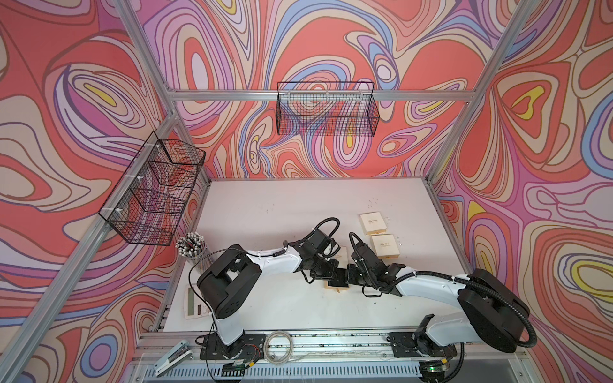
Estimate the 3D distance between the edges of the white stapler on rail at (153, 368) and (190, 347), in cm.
10.7
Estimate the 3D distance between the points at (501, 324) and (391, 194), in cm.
79.4
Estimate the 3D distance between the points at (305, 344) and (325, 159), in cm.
80.0
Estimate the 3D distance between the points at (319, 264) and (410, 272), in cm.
27.5
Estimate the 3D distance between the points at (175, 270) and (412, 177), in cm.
122.4
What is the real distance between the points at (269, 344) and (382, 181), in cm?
91.5
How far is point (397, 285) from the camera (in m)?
0.611
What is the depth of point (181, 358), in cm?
70.4
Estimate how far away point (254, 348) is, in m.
0.735
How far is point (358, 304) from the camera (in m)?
0.838
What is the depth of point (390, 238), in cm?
97.1
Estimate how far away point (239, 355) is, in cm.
72.7
